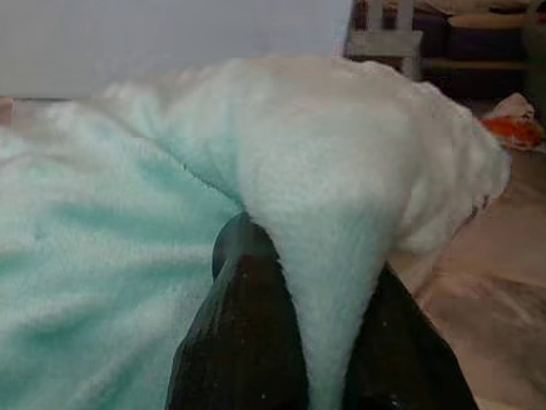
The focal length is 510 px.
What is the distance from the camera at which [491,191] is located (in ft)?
0.380

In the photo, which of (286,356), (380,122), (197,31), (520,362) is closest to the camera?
(286,356)

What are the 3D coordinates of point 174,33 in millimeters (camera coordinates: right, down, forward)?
(-76, -132, 387)

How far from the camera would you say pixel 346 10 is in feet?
1.143

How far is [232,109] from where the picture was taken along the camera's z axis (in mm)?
100

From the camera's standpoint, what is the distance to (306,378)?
61 mm

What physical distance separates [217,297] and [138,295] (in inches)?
1.49

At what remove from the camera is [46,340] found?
0.088 meters

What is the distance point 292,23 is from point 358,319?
330 mm

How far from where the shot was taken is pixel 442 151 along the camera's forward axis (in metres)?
0.092

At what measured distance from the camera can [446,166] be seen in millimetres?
91

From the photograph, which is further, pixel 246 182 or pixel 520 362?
pixel 520 362

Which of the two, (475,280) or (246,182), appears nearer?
(246,182)

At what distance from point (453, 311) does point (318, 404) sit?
88.8cm

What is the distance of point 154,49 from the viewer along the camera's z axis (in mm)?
395

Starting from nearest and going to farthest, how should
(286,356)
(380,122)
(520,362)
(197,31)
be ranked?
(286,356) → (380,122) → (197,31) → (520,362)

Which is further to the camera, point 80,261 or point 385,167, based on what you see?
point 80,261

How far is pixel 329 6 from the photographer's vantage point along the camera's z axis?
1.150 ft

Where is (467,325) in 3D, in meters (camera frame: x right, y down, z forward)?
(0.320, 0.198, 0.853)

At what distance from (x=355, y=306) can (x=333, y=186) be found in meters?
0.016

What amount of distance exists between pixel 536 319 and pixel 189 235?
89.8 centimetres

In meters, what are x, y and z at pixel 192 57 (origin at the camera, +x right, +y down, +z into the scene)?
(-0.063, -0.114, 0.389)

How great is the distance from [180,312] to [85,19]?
1.235 ft
